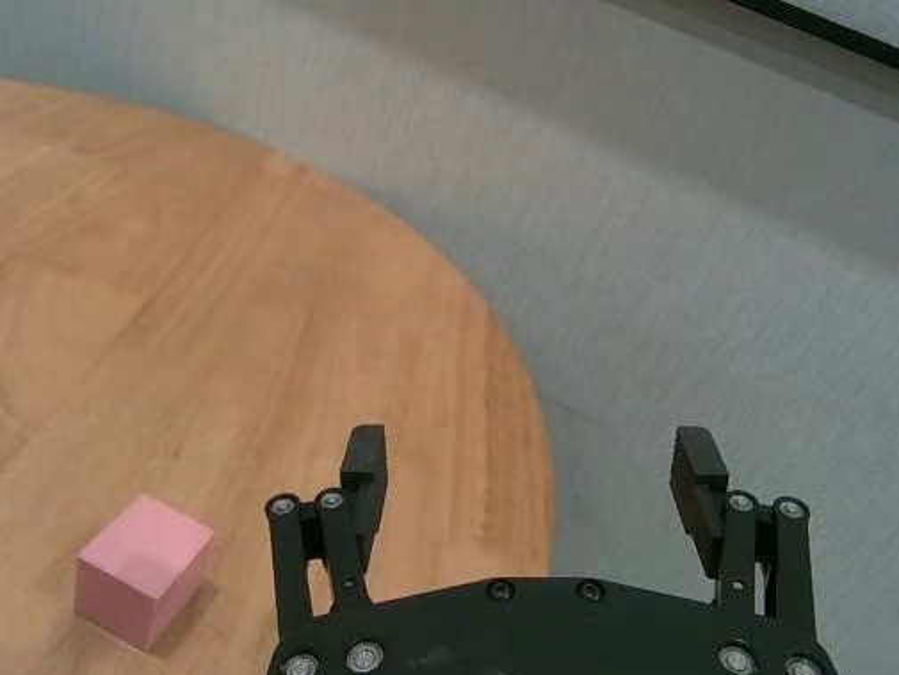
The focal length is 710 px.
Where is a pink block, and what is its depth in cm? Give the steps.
Pixel: (141, 569)
Edge pixels: (92, 541), (190, 597)
Apparent size = √((190 - 92)² + (597 - 541)²) = 113 px
True size ≈ 3.9 cm
Depth = focal length · true size / apparent size = 710 · 3.9 / 113 = 24.5 cm
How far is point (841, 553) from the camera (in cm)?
60.1
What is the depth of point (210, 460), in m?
0.306
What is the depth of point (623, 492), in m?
0.637
